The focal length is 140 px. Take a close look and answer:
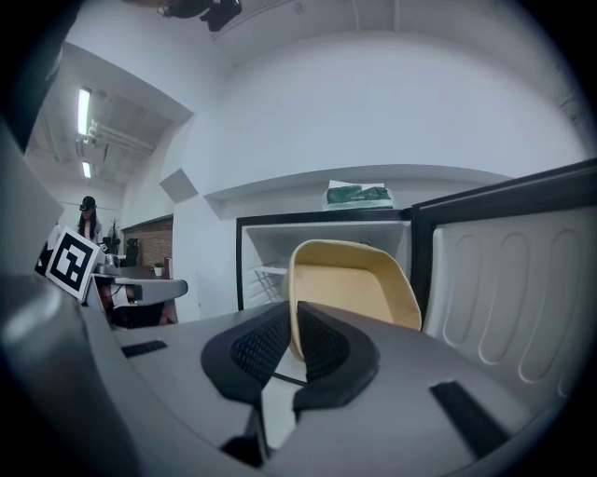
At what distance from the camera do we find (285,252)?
52.4 centimetres

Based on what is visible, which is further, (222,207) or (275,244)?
(222,207)

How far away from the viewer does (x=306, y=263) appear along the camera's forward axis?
0.491ft

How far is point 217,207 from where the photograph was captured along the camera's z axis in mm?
913

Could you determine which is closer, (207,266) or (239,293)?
(239,293)

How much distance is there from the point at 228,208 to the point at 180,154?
0.488 meters

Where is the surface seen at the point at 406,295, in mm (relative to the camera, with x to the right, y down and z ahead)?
(133, 74, 141)

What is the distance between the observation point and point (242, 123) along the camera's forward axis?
0.704 meters

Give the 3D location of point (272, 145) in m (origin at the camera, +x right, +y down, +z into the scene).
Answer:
(-0.124, -0.447, 0.622)

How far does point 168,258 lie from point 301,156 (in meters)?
1.635

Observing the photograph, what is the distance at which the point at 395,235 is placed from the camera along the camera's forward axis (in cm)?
25.7

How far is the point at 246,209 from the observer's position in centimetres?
85.8

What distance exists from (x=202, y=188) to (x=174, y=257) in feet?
1.957

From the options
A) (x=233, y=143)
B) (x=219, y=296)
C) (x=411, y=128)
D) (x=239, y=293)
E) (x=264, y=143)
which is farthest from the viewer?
(x=219, y=296)

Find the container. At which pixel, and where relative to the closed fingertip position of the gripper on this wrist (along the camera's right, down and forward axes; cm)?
[350,293], offset (6.7, 1.3, 4.3)

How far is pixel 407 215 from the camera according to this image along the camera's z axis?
0.219 m

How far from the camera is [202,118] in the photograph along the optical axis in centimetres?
69.9

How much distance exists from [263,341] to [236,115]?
3.815ft
